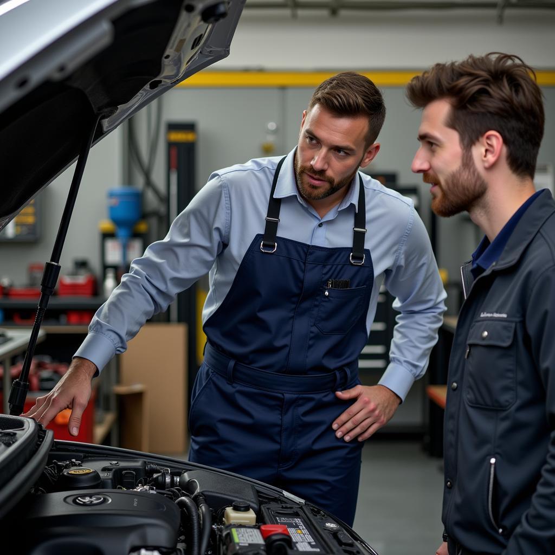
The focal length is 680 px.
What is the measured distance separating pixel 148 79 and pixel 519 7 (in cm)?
457

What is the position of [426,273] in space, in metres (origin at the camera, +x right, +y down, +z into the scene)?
(0.43, -0.01, 1.95)

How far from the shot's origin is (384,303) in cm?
459

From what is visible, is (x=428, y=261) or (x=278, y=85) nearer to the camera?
(x=428, y=261)

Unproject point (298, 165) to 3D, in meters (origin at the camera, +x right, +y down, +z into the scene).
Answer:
(0.05, -0.28, 1.71)

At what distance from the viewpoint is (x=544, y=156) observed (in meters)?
5.07

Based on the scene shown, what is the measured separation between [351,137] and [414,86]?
1.41 feet

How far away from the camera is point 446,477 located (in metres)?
1.26

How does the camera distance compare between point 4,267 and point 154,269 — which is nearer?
point 154,269

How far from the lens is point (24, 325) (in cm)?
443

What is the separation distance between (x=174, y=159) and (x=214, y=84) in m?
0.68

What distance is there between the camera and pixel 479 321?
117 cm

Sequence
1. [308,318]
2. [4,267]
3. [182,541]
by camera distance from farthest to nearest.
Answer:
1. [4,267]
2. [308,318]
3. [182,541]

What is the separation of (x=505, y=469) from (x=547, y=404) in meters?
0.15

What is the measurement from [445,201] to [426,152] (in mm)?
96

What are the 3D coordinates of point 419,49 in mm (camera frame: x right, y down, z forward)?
(1052, -1695, 5062)

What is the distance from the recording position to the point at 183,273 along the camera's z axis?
1737mm

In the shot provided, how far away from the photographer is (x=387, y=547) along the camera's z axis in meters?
3.10

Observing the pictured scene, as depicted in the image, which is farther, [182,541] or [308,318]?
[308,318]

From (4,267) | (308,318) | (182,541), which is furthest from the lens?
(4,267)

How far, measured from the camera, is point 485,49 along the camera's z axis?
5.07m

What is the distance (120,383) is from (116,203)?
119 centimetres

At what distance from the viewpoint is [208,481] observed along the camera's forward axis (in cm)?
123
